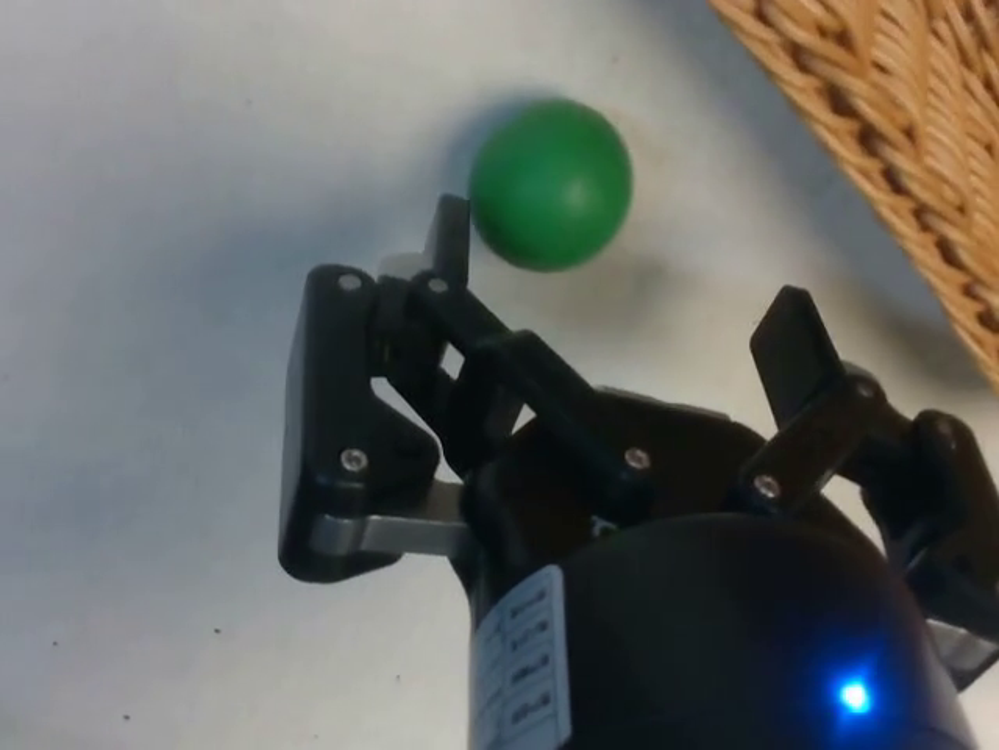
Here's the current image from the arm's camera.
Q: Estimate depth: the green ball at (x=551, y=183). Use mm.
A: It's about 232 mm away.
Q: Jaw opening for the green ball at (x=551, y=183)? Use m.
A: Maybe 0.044 m.
